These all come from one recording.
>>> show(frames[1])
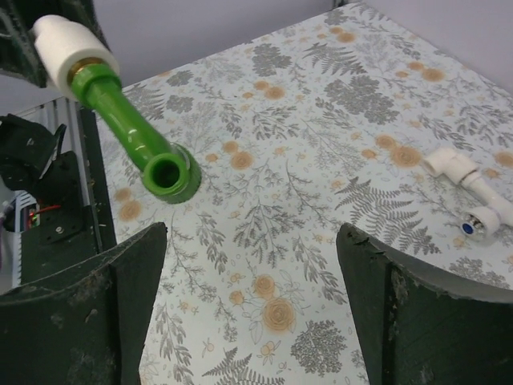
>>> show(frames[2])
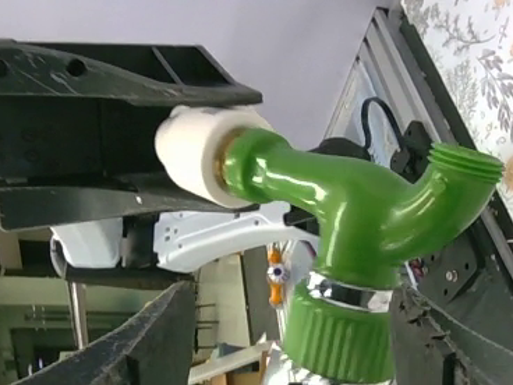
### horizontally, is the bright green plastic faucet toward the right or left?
right

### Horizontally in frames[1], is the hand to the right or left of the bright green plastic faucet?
right

